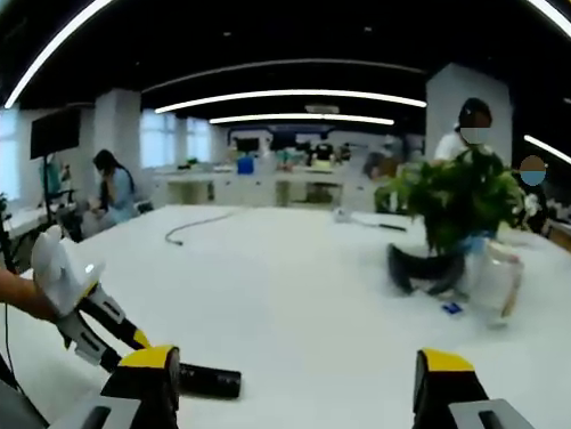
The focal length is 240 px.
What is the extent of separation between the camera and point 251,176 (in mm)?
2799

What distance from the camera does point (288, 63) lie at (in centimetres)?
325.9

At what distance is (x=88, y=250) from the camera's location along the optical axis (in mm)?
625

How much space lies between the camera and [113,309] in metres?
0.23

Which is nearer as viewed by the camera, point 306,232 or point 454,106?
point 306,232

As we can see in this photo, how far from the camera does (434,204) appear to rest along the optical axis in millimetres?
454

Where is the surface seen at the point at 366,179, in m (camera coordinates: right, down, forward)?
(0.940, -0.418, 2.694)

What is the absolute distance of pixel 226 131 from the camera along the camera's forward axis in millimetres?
4696

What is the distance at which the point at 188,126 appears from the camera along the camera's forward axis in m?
4.66

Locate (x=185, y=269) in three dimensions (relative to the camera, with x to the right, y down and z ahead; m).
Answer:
(-0.244, 0.130, 0.538)

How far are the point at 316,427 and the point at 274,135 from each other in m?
4.72

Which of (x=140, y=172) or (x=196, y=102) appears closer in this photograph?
(x=140, y=172)

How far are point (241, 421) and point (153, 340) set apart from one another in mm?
195

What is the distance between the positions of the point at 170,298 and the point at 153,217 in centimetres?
75.5

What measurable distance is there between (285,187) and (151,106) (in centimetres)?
330.6

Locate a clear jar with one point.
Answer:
[495,276]

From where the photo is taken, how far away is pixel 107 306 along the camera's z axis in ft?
0.72

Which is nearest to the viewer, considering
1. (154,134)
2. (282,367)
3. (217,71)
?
(282,367)
